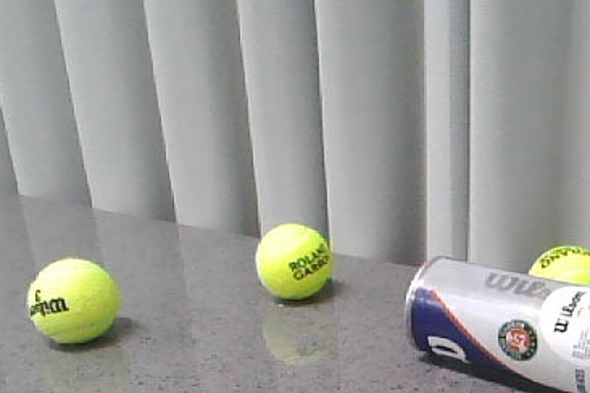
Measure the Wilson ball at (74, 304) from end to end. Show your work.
Actual size: about 6.7 cm
Edges: (60, 260), (87, 341)
Size in the image = sqrt((87 - 60)^2 + (341 - 260)^2) = 85 px
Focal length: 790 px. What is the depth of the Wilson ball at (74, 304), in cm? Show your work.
Depth = focal length * actual size / size in the image = 790 * 6.7 / 85 = 62.3 cm
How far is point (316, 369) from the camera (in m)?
0.596
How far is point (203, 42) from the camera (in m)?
0.826
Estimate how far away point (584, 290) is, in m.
0.531
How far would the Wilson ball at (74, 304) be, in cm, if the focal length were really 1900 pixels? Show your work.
Depth = focal length * actual size / size in the image = 1900 * 6.7 / 85 = 149.8 cm
